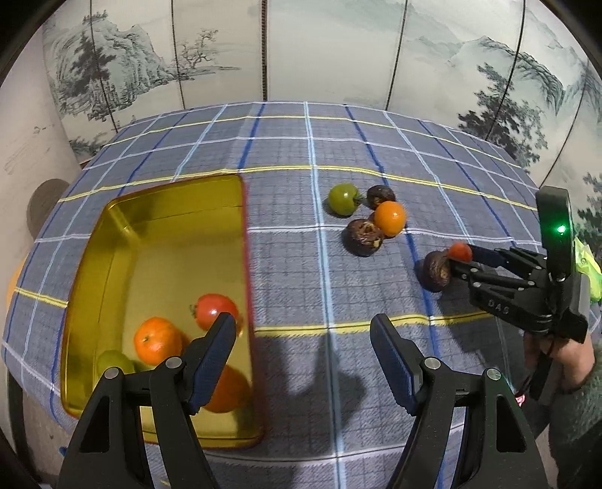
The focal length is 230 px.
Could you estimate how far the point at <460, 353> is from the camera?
166 millimetres
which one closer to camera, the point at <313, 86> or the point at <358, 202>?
the point at <358, 202>
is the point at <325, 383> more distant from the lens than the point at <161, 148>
no
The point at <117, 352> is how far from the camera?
131 millimetres
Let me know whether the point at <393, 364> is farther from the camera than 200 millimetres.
no
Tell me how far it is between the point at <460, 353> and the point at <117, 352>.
303 millimetres
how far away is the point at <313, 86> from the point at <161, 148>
650 millimetres
